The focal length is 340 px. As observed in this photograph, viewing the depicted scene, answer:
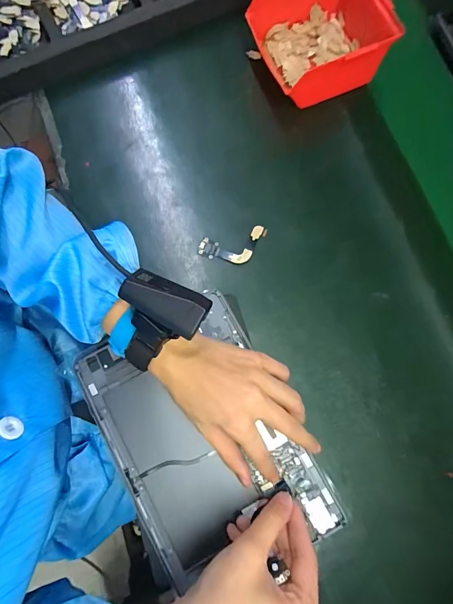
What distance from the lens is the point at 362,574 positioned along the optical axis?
339mm

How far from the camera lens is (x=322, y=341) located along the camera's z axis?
38.1cm

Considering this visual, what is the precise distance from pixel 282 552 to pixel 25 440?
237 millimetres

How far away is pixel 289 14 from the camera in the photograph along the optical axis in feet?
1.378

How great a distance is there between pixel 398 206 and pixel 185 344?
0.972 feet

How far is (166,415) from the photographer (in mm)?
343

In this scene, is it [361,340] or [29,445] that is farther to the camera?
[361,340]

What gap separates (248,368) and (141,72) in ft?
1.284

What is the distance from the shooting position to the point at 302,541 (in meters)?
0.289

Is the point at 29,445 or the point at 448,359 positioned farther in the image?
the point at 448,359

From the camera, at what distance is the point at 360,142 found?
0.424m

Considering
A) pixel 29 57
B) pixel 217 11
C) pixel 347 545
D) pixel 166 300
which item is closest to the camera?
pixel 166 300

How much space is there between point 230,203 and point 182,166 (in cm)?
7.3

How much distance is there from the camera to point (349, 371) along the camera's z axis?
1.212 ft

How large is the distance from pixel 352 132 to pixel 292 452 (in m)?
0.369

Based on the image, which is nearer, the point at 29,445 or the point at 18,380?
the point at 29,445

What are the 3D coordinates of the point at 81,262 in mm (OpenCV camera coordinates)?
(-122, -32, 278)

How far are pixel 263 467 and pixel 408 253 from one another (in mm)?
281

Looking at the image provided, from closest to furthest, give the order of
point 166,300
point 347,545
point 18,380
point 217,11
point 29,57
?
point 166,300 < point 18,380 < point 347,545 < point 29,57 < point 217,11

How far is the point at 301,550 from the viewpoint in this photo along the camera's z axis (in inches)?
11.22

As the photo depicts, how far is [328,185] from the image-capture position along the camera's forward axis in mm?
411

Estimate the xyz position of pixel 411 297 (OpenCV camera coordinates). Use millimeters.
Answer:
(200, -3, 394)

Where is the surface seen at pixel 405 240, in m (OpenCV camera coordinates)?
(0.199, -0.068, 0.405)
